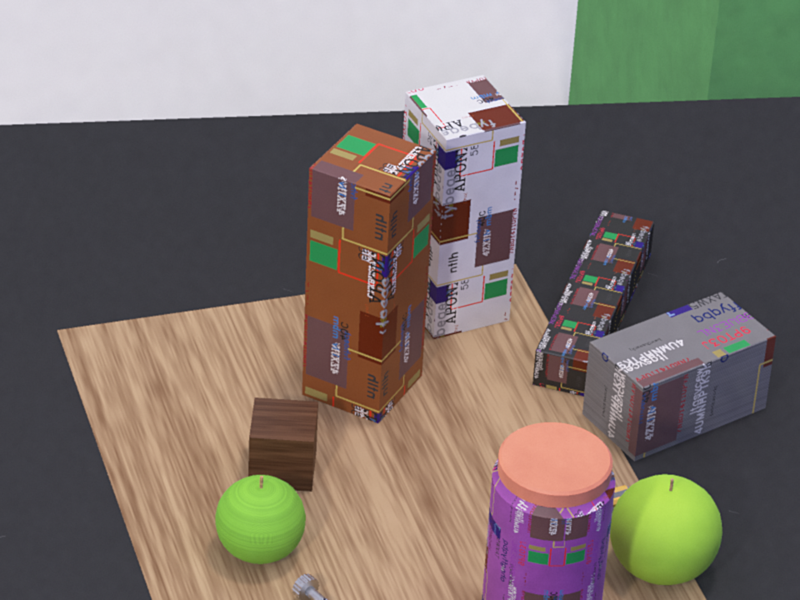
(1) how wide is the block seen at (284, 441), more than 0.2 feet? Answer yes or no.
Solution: No.
